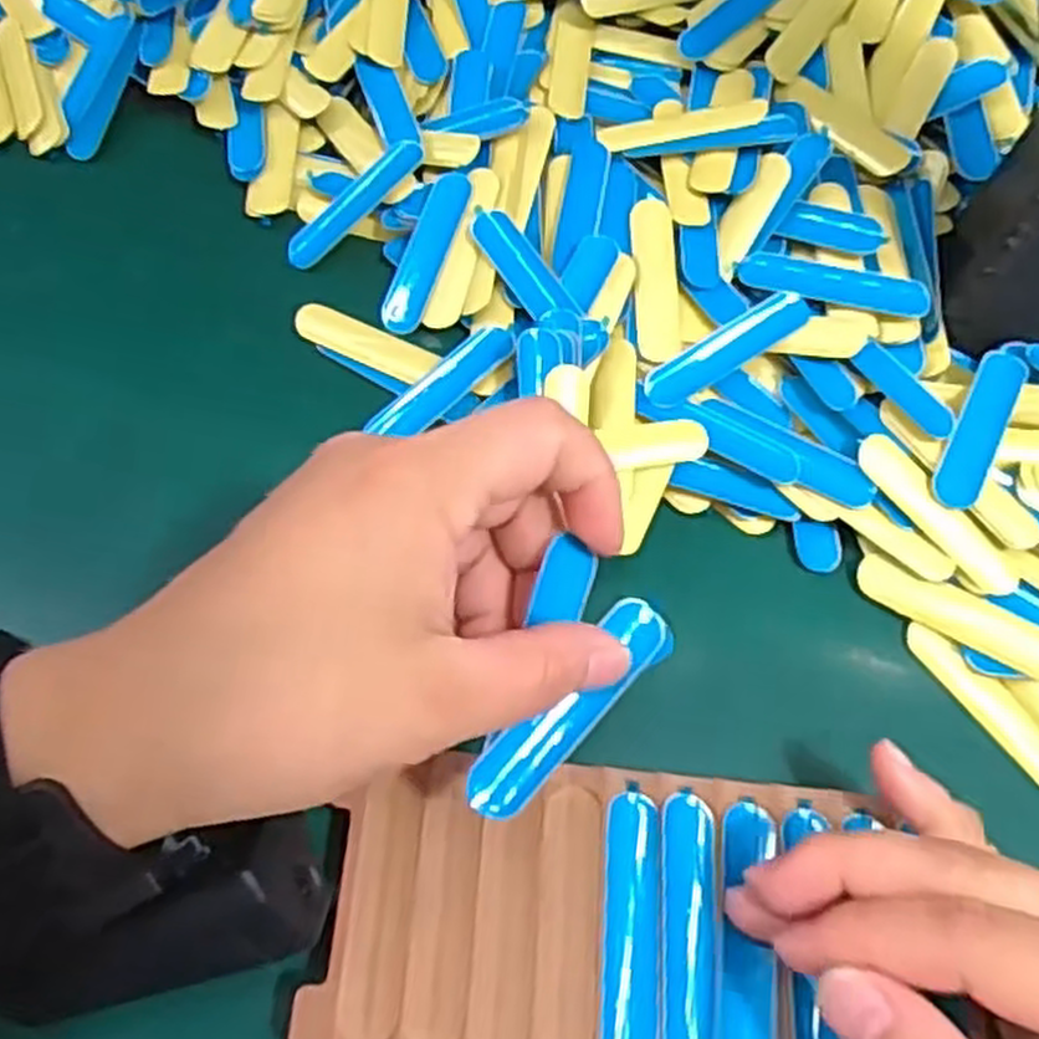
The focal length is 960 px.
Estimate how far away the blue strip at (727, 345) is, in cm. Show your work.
Opposite edges: (646, 401), (804, 300)
Actual span ~ 6.3 cm
Span in the image = sqrt((804 - 646)**2 + (401 - 300)**2) = 188 px
Depth = focal length * actual span / span in the image = 960 * 6.3 / 188 = 32.2 cm
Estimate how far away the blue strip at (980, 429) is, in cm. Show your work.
Opposite edges: (1012, 348), (947, 506)
Actual span ~ 5.5 cm
Span in the image = sqrt((1012 - 947)**2 + (506 - 348)**2) = 171 px
Depth = focal length * actual span / span in the image = 960 * 5.5 / 171 = 30.9 cm
